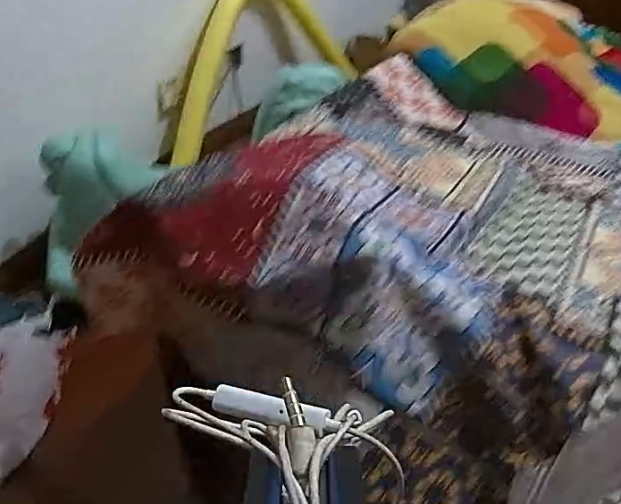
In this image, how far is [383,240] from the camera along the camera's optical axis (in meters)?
0.430

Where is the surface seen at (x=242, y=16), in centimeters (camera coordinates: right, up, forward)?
(-17.9, 63.9, 137.9)

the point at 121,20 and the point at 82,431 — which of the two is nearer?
the point at 82,431

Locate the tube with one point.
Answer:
(593, 457)

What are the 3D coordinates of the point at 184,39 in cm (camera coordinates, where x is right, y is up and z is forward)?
(-29.9, 52.0, 123.6)

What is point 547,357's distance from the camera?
0.411 metres

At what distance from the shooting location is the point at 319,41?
1578 mm

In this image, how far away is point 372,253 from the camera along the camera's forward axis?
0.419 metres

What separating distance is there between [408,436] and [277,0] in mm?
1346

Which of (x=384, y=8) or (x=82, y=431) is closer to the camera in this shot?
(x=82, y=431)

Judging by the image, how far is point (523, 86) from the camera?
82.9cm

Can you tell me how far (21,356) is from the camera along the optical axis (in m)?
0.751

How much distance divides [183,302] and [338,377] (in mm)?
176

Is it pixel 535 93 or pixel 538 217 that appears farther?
pixel 535 93

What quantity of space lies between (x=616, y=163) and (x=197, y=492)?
2.655 ft

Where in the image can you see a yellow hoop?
(245, 29)

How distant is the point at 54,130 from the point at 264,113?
1.460 feet

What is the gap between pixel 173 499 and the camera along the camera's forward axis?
2.462 feet

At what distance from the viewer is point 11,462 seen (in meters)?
0.736
